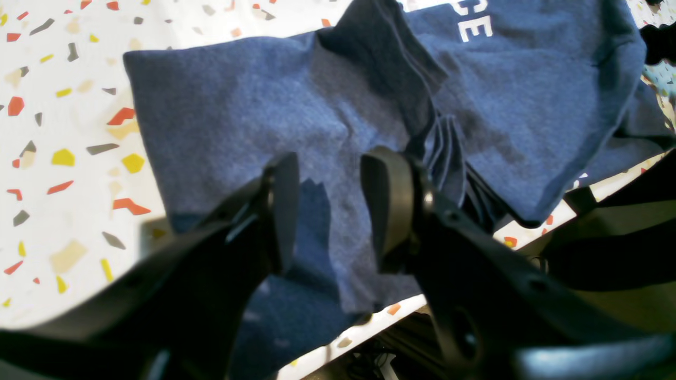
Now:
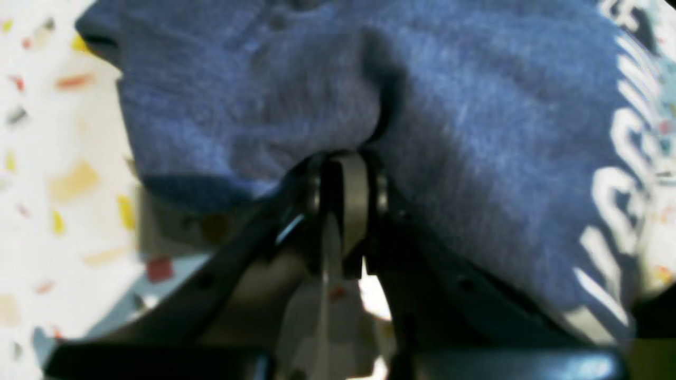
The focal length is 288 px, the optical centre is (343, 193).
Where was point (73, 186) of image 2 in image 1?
[68, 258]
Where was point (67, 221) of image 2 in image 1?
[69, 282]
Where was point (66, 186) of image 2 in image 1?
[64, 259]
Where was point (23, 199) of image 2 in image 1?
[35, 273]
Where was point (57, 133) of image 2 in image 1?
[51, 223]
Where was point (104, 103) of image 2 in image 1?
[81, 196]
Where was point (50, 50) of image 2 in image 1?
[36, 167]
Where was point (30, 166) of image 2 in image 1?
[36, 250]
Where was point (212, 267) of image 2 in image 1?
on the gripper
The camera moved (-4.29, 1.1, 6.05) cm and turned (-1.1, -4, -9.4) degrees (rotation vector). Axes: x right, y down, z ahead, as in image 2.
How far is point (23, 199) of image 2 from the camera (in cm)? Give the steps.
In image 1: (35, 273)
Lens distortion: too large to triangulate
Depth ≈ 10.1 cm
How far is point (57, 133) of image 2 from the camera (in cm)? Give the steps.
In image 1: (51, 223)
Lens distortion: small
With the camera's turn undone = (51, 223) rotated by (1.1, 4, 9.4) degrees = (89, 172)
Disparity in y = 172 − 133 = 39 px
Pixels from centre = 172 − 193 = -21 px
Depth = (focal length × move down − pixels from centre × move ahead) ÷ disparity = (288 × 1.1 − (-21) × 6.05) ÷ 39 = (316.8 − (-127.05)) ÷ 39 = 443.85 ÷ 39 = 11.4 cm
